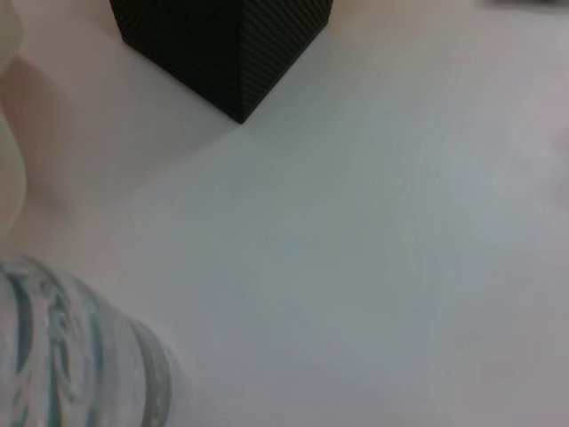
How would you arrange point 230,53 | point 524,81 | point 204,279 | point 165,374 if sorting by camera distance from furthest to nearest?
point 524,81, point 204,279, point 230,53, point 165,374

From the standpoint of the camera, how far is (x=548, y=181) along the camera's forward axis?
0.812 ft

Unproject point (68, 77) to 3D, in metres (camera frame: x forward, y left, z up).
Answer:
(0.247, 0.095, 0.062)

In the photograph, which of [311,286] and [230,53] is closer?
[230,53]

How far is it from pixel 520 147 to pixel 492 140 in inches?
0.53

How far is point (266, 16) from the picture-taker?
19.2cm

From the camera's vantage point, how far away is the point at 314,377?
0.706 ft

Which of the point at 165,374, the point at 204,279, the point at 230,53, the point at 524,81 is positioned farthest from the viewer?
the point at 524,81

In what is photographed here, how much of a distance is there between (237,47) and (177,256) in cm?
8.8

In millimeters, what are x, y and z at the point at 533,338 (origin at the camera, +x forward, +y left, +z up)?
(226, -105, -51)

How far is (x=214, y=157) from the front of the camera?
240 mm

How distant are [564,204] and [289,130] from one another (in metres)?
0.128

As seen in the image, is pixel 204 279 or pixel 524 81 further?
pixel 524 81

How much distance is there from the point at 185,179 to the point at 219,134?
2.6cm

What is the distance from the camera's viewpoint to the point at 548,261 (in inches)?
9.29

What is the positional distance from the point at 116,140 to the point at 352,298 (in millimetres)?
123

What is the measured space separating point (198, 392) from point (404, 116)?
152mm

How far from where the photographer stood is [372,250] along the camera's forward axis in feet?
0.762

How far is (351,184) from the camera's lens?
0.241 m

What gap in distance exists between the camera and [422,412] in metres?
0.214

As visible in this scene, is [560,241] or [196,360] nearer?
[196,360]

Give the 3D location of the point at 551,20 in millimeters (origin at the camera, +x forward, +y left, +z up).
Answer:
(275, -138, 98)

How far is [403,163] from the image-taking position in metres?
0.246
